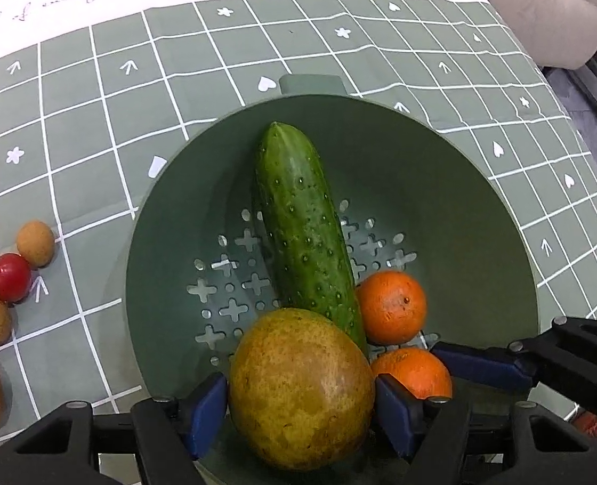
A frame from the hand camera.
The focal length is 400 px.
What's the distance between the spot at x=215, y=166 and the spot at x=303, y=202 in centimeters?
4.4 centimeters.
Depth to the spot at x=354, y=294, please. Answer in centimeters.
19.9 centimeters.
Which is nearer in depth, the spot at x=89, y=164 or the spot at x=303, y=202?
The spot at x=303, y=202.
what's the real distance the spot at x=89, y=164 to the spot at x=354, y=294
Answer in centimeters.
18.5 centimeters.
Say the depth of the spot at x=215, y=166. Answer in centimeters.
18.1 centimeters.
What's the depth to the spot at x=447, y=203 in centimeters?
21.9 centimeters.
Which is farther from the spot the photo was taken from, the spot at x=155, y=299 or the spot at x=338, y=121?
The spot at x=338, y=121.
